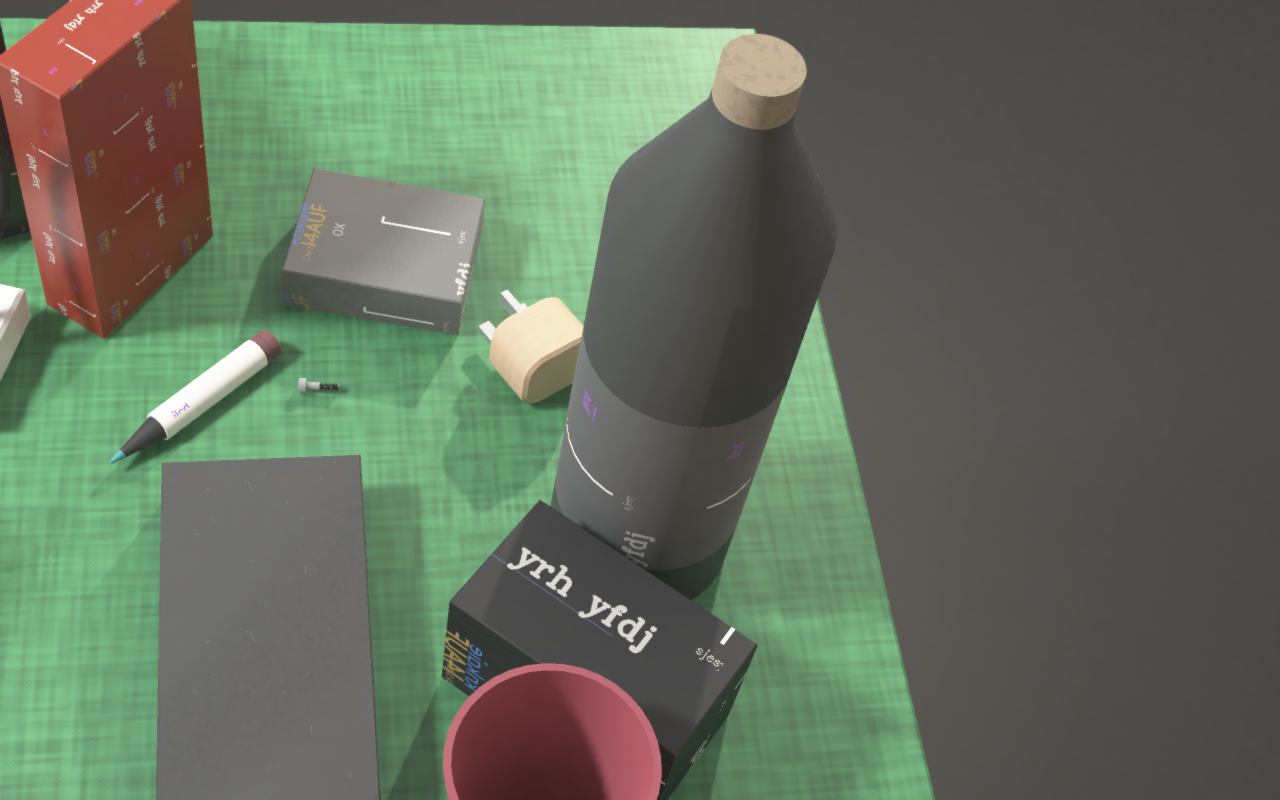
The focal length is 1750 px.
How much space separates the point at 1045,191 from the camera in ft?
7.583

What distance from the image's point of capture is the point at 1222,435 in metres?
2.115

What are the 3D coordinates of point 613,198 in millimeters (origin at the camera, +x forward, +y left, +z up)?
(653, 10, 75)

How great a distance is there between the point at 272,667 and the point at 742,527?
240mm

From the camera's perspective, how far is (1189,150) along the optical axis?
2.395 meters

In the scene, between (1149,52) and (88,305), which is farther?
(1149,52)

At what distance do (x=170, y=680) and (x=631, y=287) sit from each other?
0.267 m

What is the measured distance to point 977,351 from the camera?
2.137m

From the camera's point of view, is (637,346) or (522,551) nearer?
(637,346)

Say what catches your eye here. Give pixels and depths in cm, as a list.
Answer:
- bolt [315, 386]: 86.4 cm
- box [383, 251]: 88.9 cm

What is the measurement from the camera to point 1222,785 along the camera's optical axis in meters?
1.843

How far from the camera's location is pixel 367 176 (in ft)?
3.130

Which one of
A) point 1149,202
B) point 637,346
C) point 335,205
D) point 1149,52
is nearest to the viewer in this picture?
point 637,346

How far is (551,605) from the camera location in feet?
2.414

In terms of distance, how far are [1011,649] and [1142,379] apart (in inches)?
17.32

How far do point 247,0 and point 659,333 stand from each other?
180.7 cm

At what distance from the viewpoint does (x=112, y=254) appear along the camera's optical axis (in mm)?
834

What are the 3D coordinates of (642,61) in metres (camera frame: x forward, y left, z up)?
(1.035, -0.001, 0.200)
